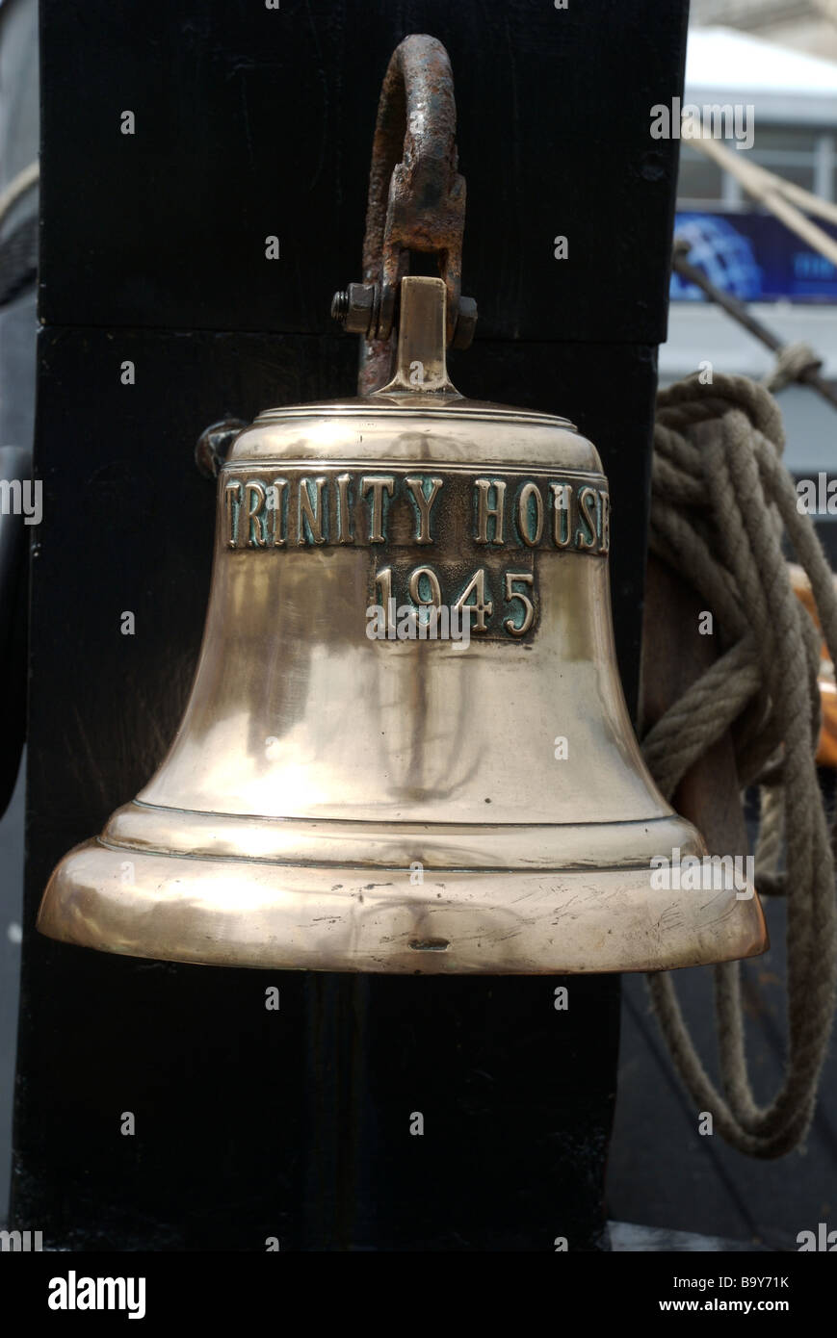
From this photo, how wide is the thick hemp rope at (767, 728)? about 9.3 centimeters
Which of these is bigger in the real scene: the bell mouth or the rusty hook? the bell mouth
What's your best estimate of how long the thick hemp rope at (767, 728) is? about 43.4 centimeters
